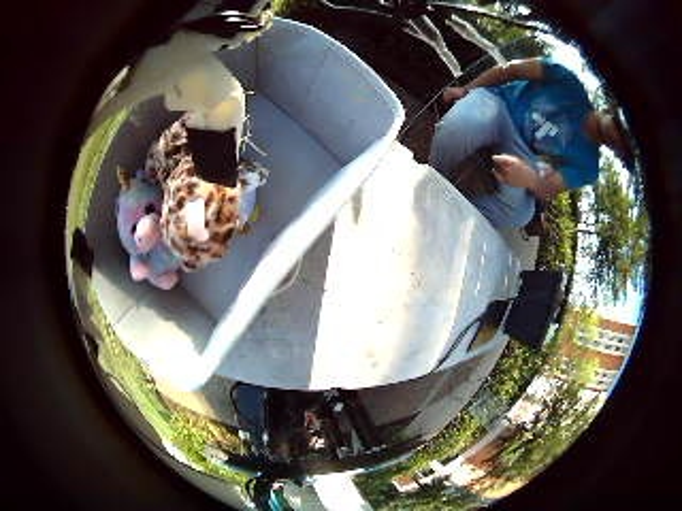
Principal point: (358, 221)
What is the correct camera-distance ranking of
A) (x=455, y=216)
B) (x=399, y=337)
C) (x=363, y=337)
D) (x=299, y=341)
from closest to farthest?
(x=299, y=341), (x=363, y=337), (x=399, y=337), (x=455, y=216)

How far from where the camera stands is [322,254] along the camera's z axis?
256 millimetres

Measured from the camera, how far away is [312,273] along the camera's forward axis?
0.822ft

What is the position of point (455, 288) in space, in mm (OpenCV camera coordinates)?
(282, 150, 402)

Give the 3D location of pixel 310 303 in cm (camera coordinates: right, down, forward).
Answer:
(-7.8, 11.3, 25.3)

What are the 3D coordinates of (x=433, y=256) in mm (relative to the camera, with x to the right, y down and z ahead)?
(182, 49, 355)

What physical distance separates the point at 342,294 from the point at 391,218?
6.63 inches

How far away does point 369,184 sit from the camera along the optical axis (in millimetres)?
283

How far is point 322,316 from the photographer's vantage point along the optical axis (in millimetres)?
264

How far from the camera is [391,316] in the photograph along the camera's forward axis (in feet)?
1.050

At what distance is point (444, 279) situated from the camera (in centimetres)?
37.8

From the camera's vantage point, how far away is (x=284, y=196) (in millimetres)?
221

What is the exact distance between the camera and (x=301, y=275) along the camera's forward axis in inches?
9.61

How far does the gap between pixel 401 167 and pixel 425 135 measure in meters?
0.959

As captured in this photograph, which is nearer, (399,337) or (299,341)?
(299,341)

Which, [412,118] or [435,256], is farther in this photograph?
[412,118]

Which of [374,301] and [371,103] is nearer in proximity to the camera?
[371,103]

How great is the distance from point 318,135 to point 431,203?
0.277 m

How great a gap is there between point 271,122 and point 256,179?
139 mm

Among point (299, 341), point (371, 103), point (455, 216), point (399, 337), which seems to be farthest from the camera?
point (455, 216)

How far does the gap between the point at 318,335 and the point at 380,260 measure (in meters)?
0.182

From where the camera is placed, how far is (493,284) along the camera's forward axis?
0.521m

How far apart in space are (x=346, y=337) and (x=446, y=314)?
30.5 centimetres
